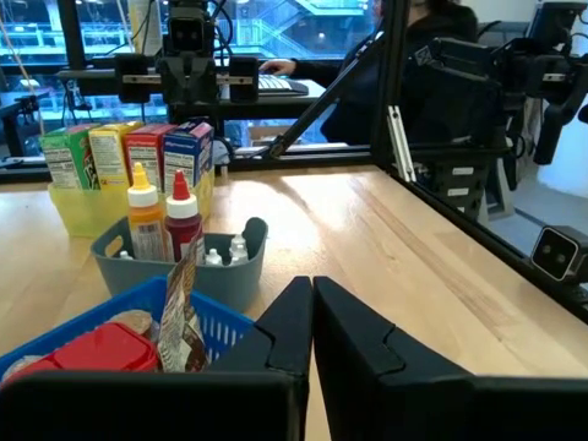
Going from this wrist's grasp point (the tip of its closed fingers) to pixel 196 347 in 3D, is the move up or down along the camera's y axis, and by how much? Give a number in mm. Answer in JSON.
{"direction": "down", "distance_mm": 63}

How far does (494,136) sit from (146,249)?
73.3cm

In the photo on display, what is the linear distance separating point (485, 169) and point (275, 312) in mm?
882

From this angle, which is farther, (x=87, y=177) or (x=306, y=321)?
(x=87, y=177)

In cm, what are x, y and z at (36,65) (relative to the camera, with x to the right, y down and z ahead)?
(-210.7, -126.6, 310.8)

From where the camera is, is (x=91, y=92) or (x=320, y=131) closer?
(x=320, y=131)

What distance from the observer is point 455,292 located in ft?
1.330

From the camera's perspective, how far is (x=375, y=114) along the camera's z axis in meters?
0.767

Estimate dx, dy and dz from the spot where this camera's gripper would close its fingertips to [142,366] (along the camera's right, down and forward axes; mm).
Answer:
(-80, 53, 83)

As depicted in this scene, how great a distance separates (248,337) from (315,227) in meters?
0.468

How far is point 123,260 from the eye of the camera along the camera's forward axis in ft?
1.075

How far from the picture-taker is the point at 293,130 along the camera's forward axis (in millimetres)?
750

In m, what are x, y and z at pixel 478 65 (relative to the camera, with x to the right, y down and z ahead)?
(0.327, -0.275, 0.722)

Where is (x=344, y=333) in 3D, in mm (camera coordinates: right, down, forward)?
(9, 21, 73)

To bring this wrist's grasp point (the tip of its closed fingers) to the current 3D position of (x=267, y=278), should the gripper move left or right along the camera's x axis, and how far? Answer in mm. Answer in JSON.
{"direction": "left", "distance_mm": 32}

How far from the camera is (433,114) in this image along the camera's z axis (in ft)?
2.845

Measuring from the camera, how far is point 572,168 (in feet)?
10.398

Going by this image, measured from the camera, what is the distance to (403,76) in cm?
77.2

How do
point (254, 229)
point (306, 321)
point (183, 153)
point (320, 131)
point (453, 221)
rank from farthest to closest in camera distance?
point (320, 131), point (453, 221), point (183, 153), point (254, 229), point (306, 321)

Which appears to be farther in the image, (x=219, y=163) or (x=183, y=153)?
(x=219, y=163)

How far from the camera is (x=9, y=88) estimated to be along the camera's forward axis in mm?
2912

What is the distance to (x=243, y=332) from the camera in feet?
0.872

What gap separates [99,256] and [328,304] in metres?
0.303

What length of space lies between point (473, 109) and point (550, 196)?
110.82 inches

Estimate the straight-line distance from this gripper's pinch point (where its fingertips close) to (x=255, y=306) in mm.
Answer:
273

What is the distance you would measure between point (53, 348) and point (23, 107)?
221.8cm

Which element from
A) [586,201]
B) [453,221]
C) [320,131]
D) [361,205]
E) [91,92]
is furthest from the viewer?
[586,201]
